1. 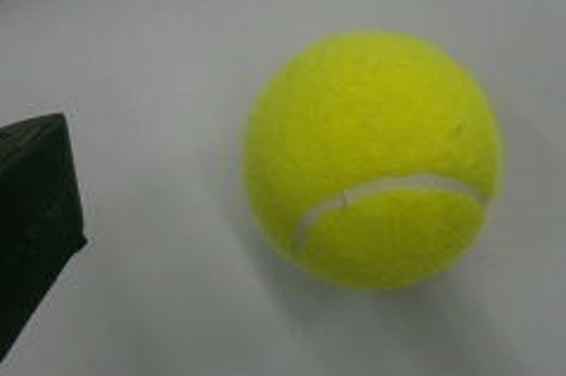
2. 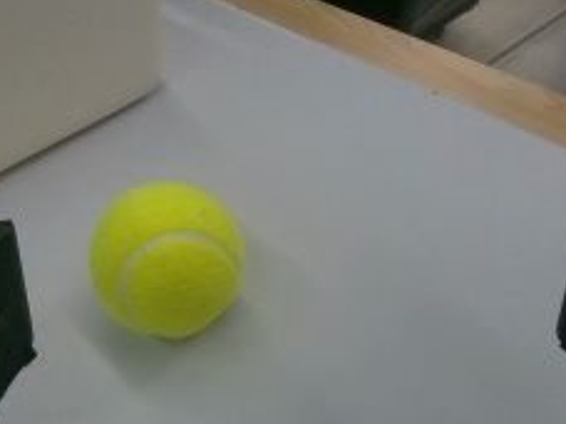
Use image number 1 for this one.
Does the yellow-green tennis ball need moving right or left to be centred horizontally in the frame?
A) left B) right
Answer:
A)
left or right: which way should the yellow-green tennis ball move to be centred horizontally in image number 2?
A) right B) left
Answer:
A)
